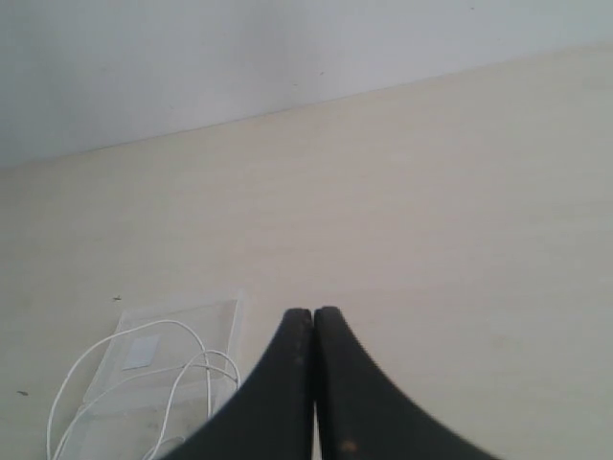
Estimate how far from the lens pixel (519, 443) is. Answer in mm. Along the camera's viewing axis, pixel (519, 443) is 255 mm out.
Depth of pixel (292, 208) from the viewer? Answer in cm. In this image, the depth of pixel (292, 208) is roughly 49.7 cm.
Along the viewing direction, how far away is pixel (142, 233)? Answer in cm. The camera is separated from pixel (142, 233) by 54.2 cm.
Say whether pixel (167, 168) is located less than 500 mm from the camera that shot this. nope
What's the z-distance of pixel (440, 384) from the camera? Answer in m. The camera sees pixel (440, 384) at a depth of 0.294 m.
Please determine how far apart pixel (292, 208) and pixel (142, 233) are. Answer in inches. The distance separating pixel (292, 208) and pixel (142, 233) is roughly 7.1 in.
